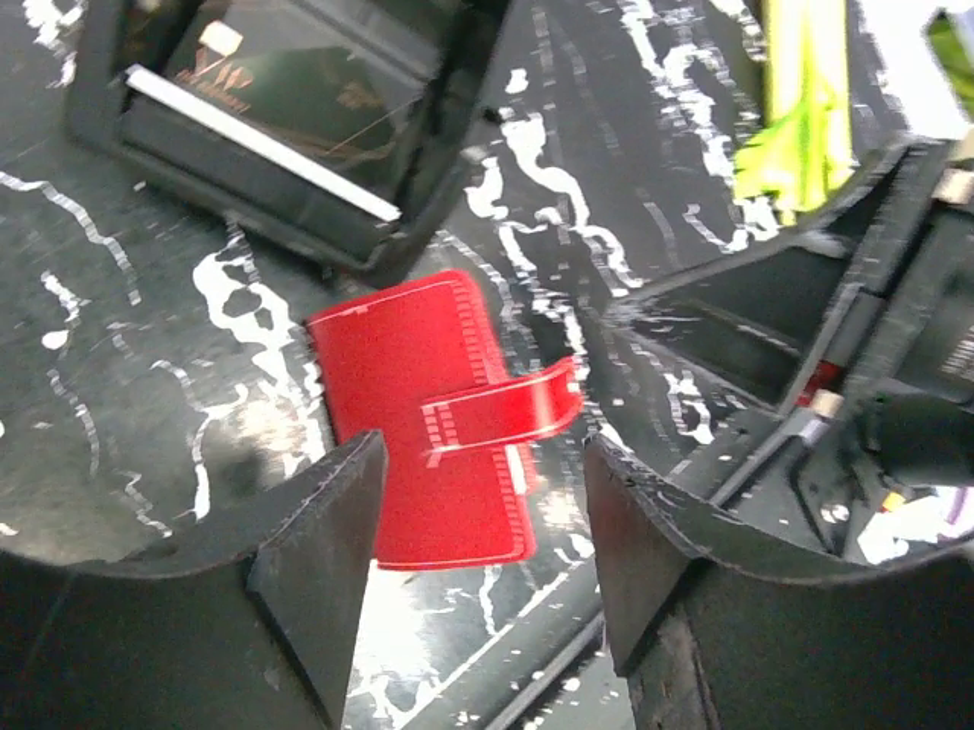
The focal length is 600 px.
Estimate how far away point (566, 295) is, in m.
0.310
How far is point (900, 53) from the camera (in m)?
0.517
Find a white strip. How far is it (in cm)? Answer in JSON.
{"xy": [160, 90], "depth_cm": 17.3}
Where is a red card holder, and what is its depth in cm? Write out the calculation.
Pixel: (414, 371)
Endpoints: (418, 281), (504, 561)
Span in the image = √((504 − 418)² + (561 − 281)²) = 293 px
Actual span ≈ 10.7 cm
Depth = focal length × actual span / span in the image = 600 × 10.7 / 293 = 21.9 cm
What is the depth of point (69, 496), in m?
0.199
